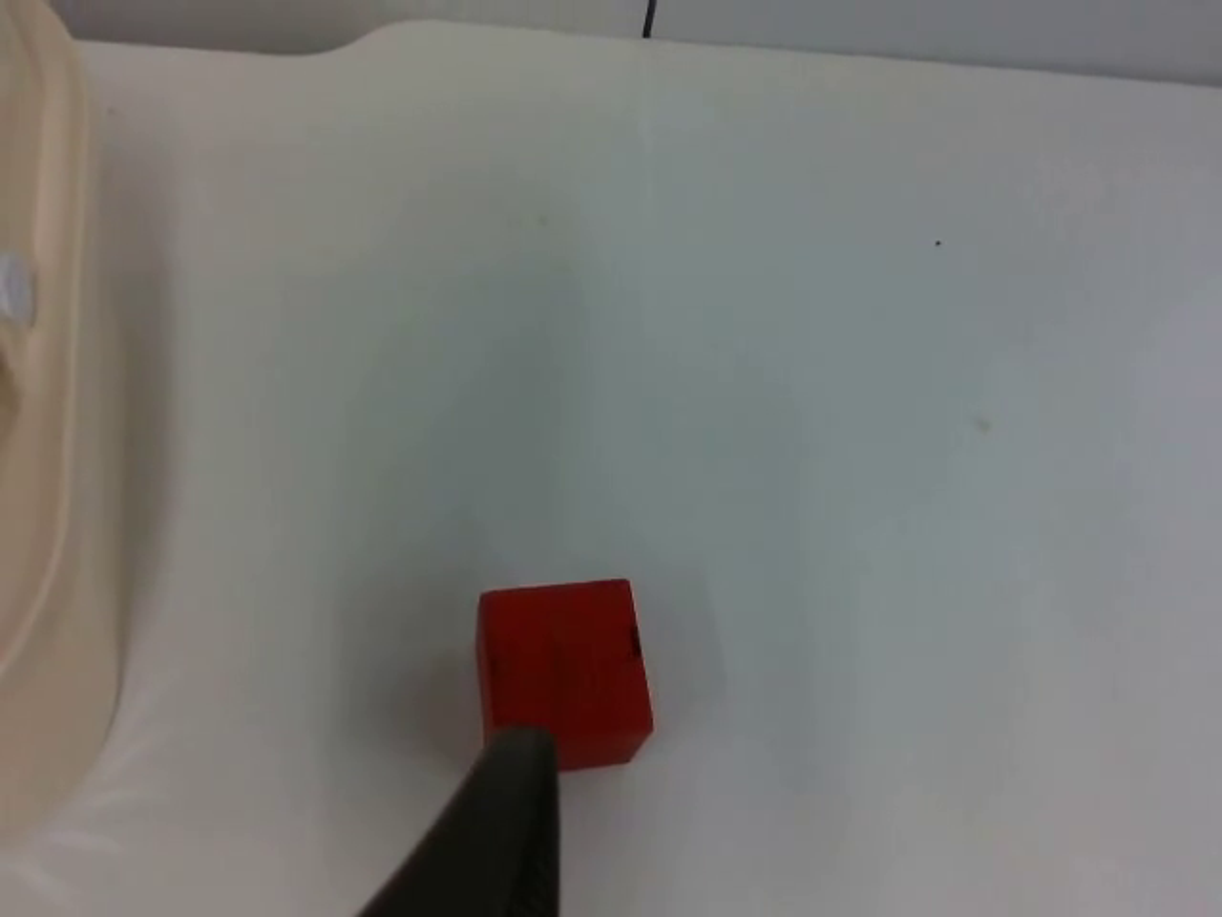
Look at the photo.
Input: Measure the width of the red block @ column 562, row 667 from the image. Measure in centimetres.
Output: Approximately 5.0cm.
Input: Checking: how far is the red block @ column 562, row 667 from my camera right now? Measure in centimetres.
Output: Roughly 35.7cm from the viewpoint.
